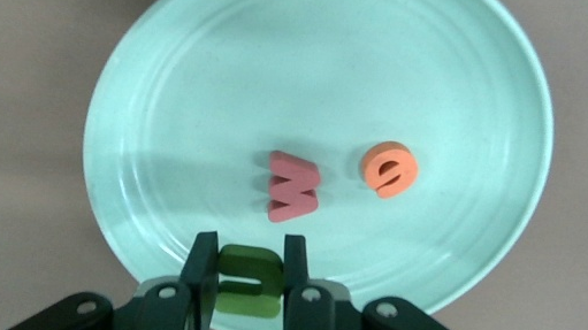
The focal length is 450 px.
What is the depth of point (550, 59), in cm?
20.2
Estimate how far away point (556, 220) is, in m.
0.235
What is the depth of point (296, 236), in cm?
15.5
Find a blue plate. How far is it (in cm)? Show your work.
Position in the image: (319, 51)
Edges: (94, 91), (551, 146)
Apparent size = sqrt((551 - 94)^2 + (146 - 91)^2) = 460 px
Actual size: about 18.9 cm
Distance from the camera = focal length * actual size / apparent size = 450 * 18.9 / 460 = 18.5 cm
